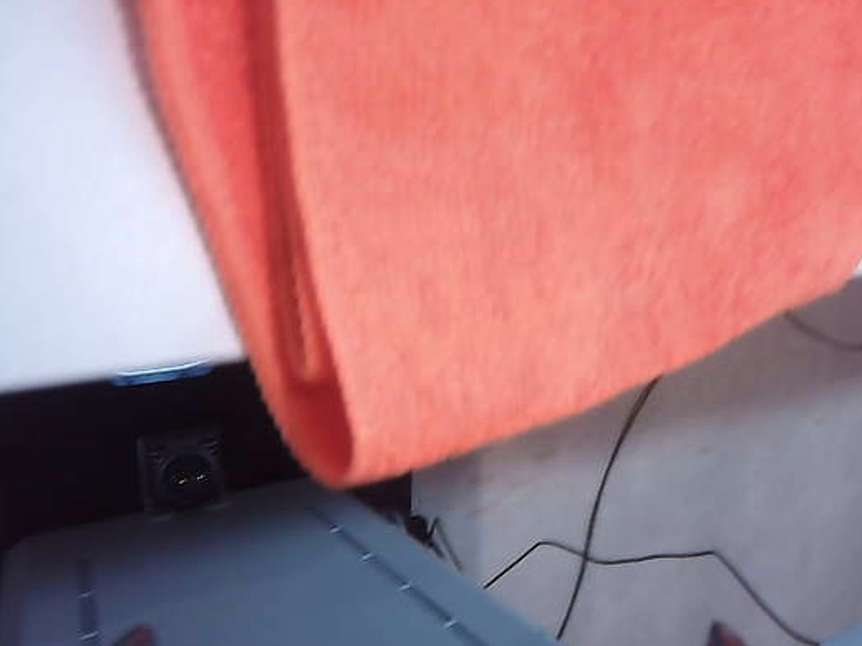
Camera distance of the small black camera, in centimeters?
72.9
